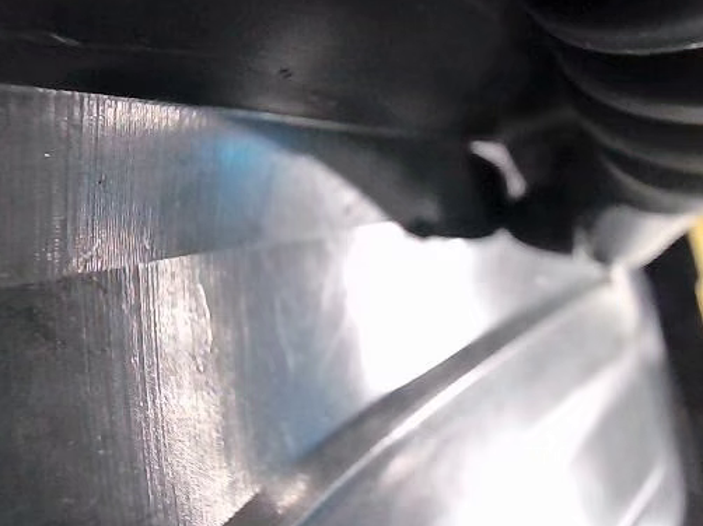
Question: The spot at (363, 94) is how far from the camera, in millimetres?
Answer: 77 millimetres

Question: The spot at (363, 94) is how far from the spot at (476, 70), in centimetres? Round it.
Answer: 2 centimetres

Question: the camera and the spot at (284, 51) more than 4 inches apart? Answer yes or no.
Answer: No

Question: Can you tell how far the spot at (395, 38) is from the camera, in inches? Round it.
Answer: 3 inches

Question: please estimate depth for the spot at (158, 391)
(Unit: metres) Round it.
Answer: 0.06 metres

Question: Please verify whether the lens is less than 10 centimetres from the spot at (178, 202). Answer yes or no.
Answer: Yes

